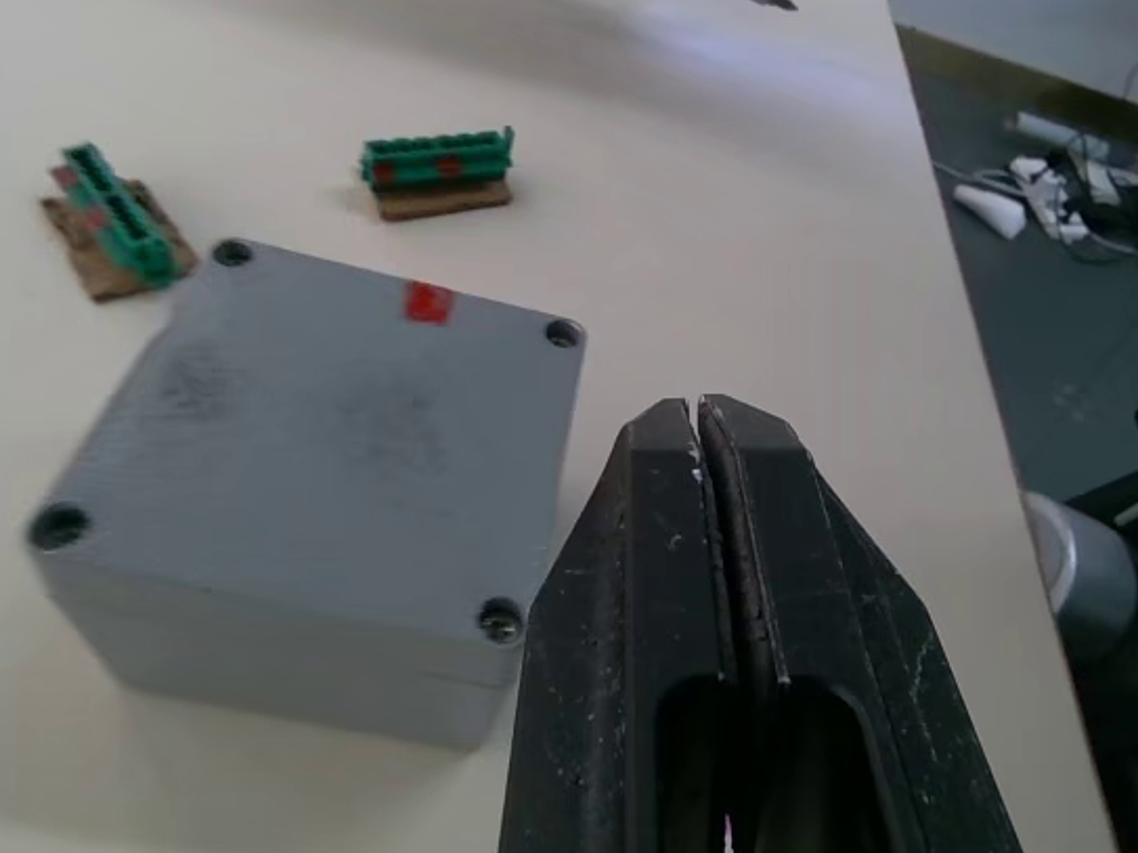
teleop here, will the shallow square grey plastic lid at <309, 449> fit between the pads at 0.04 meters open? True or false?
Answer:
False.
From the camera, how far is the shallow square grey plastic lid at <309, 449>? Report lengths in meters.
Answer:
Approx. 0.124 meters.
